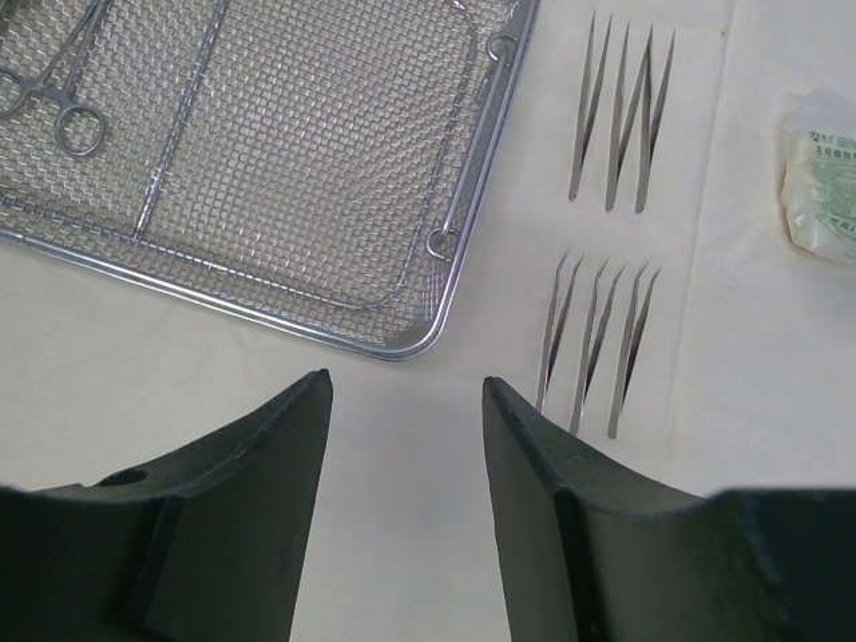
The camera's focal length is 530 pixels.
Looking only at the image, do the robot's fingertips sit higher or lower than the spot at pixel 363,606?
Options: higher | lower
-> higher
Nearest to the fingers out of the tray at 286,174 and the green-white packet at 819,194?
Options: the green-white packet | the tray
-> the tray
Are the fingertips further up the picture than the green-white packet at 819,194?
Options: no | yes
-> no
